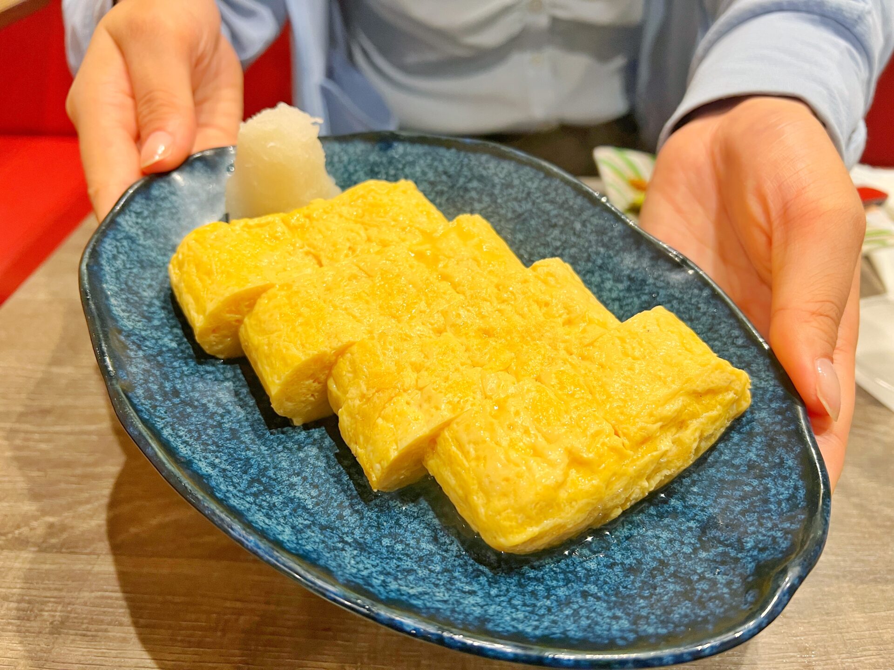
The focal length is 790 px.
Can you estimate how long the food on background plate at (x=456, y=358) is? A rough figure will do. about 15 cm
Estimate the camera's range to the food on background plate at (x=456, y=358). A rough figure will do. about 21 cm
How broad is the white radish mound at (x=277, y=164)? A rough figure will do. about 4 cm
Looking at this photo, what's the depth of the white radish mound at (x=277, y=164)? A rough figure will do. about 26 cm
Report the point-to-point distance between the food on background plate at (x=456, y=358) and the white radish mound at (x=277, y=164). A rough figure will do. about 10 cm
